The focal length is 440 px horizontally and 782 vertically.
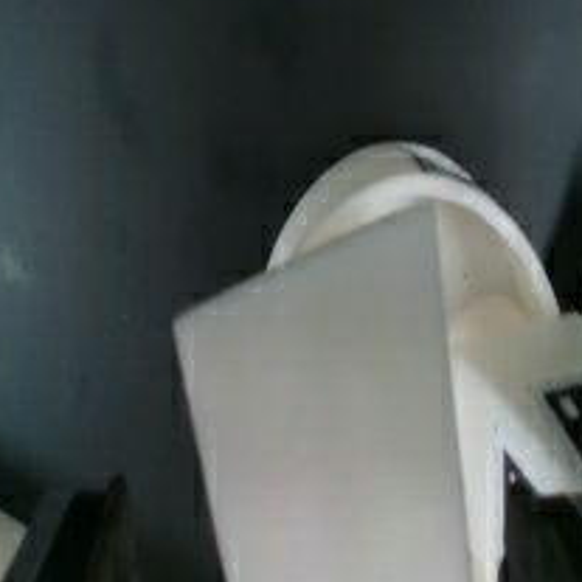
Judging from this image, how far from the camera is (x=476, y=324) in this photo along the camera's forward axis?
0.145m

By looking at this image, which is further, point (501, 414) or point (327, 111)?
point (327, 111)

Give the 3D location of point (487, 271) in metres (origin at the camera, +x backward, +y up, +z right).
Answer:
(-0.150, 0.004, 0.066)

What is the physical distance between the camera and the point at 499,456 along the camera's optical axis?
0.122 metres

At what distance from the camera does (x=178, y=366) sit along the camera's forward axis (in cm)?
16.6

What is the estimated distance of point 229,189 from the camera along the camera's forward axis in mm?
153

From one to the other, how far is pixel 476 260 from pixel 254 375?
0.350 feet

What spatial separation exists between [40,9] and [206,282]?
0.072m

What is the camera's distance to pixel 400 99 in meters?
0.145

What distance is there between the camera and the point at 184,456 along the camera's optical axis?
17.4 cm

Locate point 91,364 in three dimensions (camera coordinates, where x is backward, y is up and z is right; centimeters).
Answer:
(-16.7, -1.5, -7.5)

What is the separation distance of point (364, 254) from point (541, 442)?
0.067 m

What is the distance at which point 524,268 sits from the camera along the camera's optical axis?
0.138 meters

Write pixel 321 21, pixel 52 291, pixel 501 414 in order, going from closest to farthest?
pixel 501 414, pixel 321 21, pixel 52 291

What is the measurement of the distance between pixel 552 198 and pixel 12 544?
0.695 feet

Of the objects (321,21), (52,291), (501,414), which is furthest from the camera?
(52,291)

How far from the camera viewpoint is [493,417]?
12.2cm

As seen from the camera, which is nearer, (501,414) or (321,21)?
(501,414)

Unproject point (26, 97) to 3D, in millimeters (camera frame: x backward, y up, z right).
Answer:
(-148, 36, -88)

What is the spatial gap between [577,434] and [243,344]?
0.083 metres

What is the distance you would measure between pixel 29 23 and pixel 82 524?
111mm

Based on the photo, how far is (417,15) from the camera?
140mm

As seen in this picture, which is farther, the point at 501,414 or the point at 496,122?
the point at 496,122
